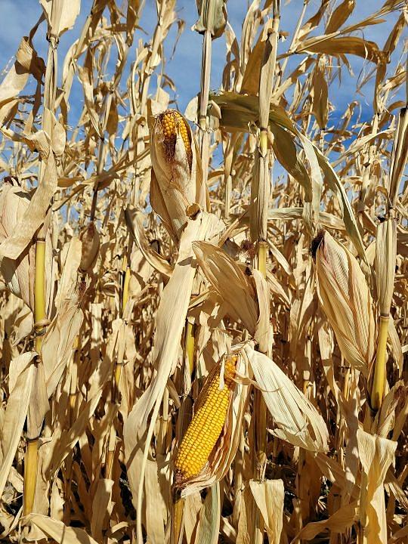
Q: Find which of the sunlit husk at column 346, row 301 and the exposed corn cob at column 205, row 427 lies farther from the camera.
A: sunlit husk
Q: Looking at the picture, what's the actual width of the sunlit husk at column 346, row 301, in inches? Digits only.
A: 2.9
Q: the exposed corn cob at column 205, row 427, width
I need it in inches. Digits only.
A: 1.6
Q: From end to end, how long is the exposed corn cob at column 205, row 427, in inches? Digits only.
A: 7.0
Q: I need the length of the sunlit husk at column 346, row 301. I need it in inches. Digits only.
A: 8.8
